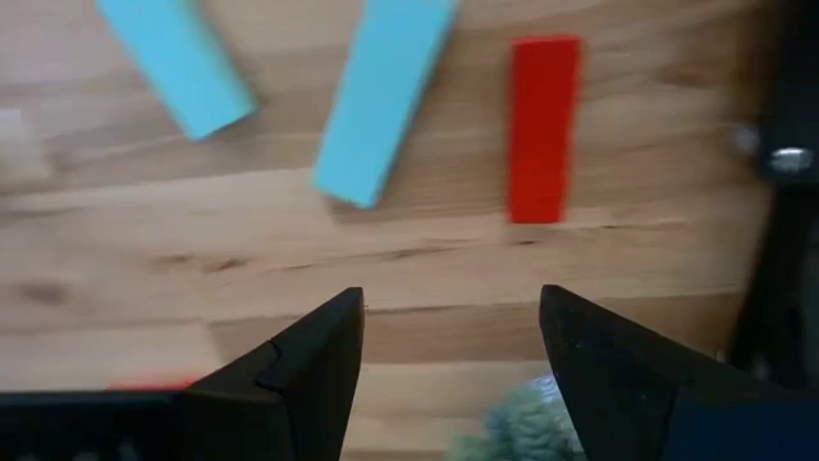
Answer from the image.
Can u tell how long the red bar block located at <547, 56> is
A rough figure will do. roughly 8 centimeters
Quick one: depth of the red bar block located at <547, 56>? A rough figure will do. roughly 16 centimeters
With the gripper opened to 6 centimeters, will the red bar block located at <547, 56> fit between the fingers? yes
